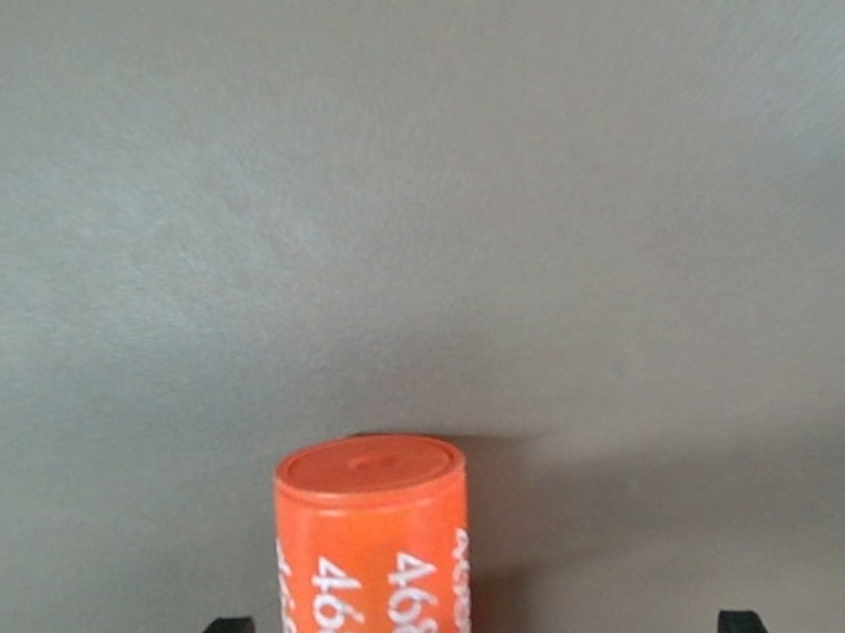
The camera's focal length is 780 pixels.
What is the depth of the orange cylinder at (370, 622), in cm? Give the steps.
Physical span ≈ 4.4 cm
Opposite edges: (284, 626), (469, 618)
Span in the image = √((469 − 284)² + (626 − 618)²) = 185 px
Distance from the camera = focal length × physical span ÷ span in the image = 780 × 4.4 ÷ 185 = 18.6 cm
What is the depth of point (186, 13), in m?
0.20
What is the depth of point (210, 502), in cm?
22.3
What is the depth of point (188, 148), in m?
0.21
